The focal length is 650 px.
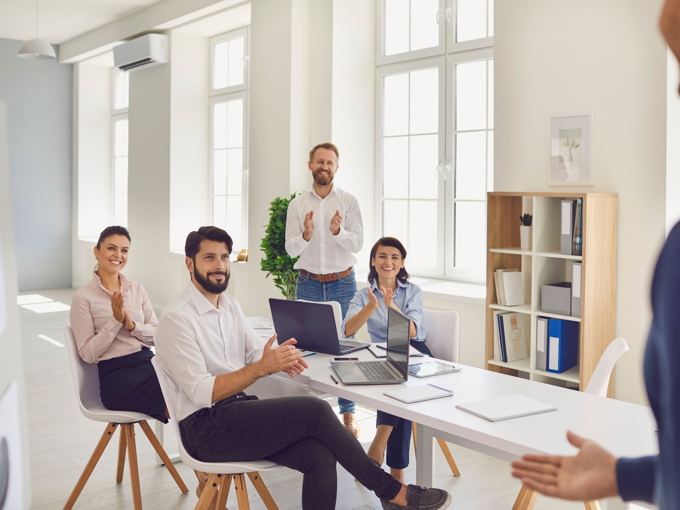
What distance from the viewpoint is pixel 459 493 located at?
3178 millimetres

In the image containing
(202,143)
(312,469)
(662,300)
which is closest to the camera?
(662,300)

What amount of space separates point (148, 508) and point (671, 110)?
334 centimetres

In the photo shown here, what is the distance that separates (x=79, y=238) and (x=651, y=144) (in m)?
8.89

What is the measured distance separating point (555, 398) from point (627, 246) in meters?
1.68

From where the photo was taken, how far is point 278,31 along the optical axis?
19.2ft

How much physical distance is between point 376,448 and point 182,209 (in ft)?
18.2

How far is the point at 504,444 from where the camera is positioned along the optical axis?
1.89 metres

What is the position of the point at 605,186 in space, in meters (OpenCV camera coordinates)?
(1.54, -0.40, 3.75)

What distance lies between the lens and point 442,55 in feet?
16.9

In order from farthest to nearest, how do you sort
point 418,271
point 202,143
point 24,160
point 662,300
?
point 24,160 > point 202,143 > point 418,271 > point 662,300

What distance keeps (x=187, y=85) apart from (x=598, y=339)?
595 cm

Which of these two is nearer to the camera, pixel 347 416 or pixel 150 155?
pixel 347 416

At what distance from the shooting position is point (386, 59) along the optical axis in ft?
18.6

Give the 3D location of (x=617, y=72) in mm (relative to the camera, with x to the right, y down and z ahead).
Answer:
(1575, -1034, 3660)

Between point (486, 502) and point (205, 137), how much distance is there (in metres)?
6.15

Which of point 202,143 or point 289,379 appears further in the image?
point 202,143

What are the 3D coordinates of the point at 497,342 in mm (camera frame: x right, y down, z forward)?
(967, 537, 3973)

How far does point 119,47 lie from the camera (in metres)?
8.26

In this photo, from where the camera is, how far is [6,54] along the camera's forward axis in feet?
31.5

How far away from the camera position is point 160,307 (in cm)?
823

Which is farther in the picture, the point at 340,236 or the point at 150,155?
the point at 150,155

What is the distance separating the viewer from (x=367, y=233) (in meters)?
5.81
